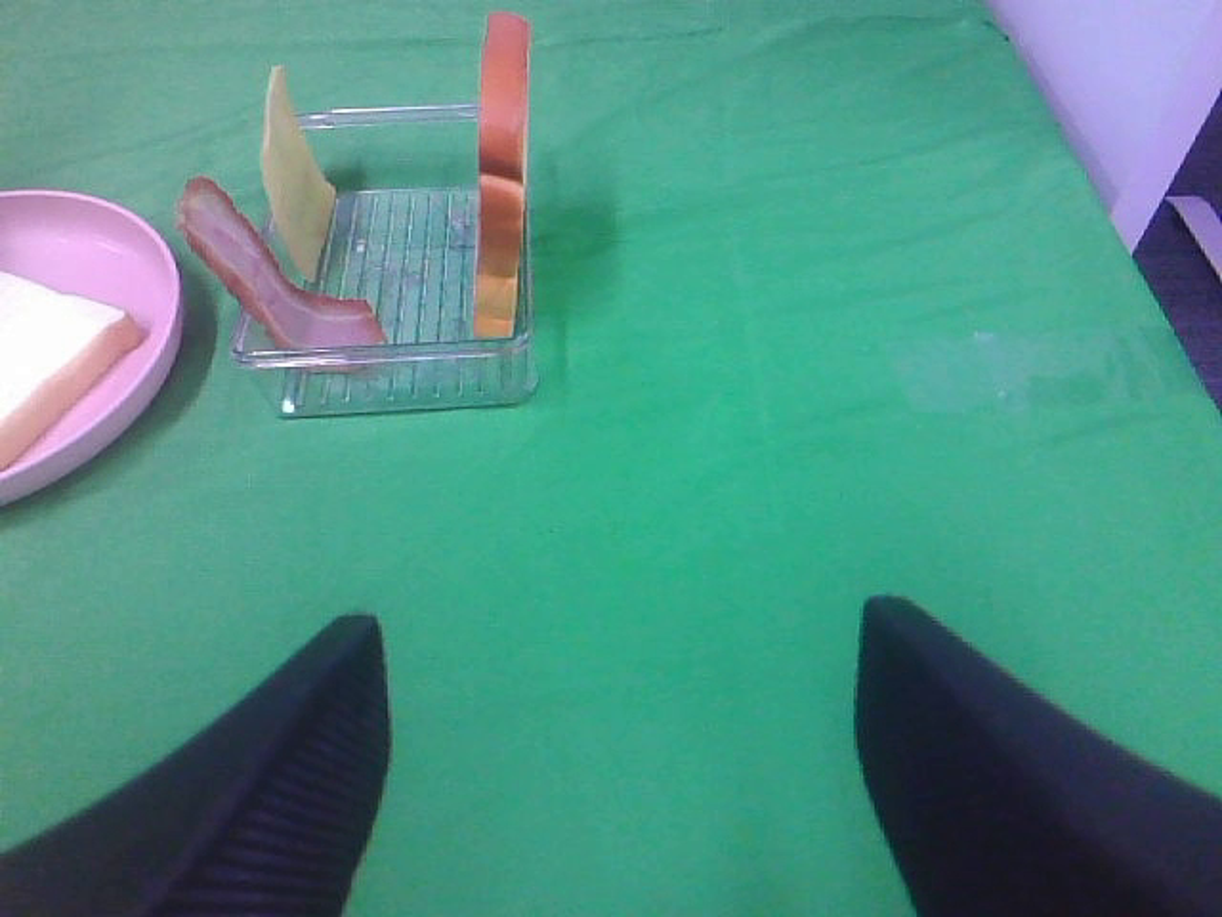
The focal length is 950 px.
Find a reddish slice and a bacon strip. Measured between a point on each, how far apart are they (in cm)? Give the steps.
Reddish slice: at (506, 46), depth ≈ 42.0 cm
Bacon strip: at (302, 319), depth ≈ 46.2 cm
Offset across the image ≈ 15.4 cm
Depth offset = 46.2 - 42.0 = 4.2 cm
Distance = sqrt(offset across the image^2 + depth offset^2) = sqrt(15.4^2 + 4.2^2) = 16.0 cm
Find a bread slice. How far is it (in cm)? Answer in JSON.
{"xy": [62, 339], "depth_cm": 45.4}
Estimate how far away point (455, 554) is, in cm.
40.7
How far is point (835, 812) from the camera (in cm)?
33.9
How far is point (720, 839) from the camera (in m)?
0.33
